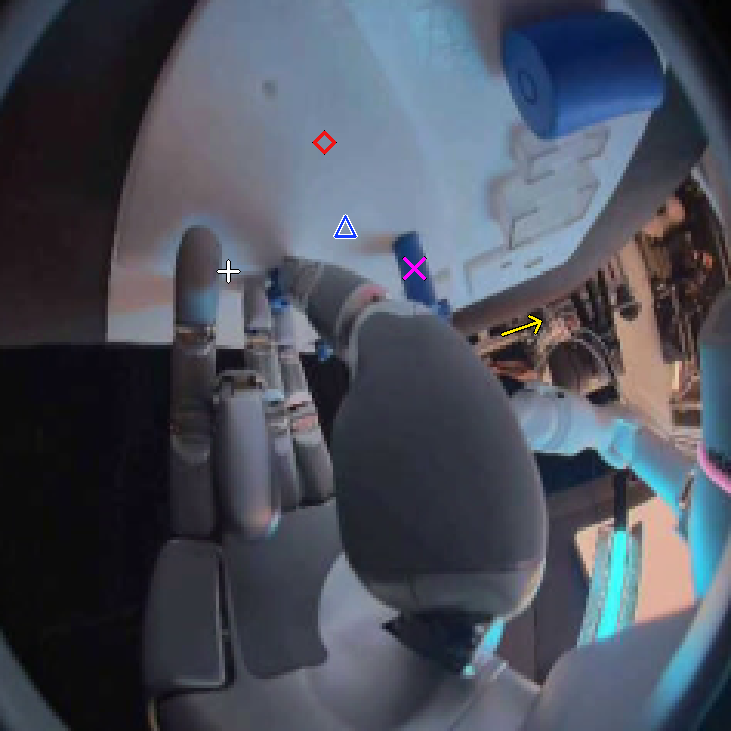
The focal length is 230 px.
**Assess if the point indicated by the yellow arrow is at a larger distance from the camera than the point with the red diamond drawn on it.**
Yes

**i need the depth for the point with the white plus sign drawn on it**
About 103 millimeters

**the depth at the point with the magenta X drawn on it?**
About 116 millimeters

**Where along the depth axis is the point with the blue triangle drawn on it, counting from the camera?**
About 109 millimeters

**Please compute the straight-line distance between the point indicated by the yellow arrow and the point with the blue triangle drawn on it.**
About 1515 millimeters

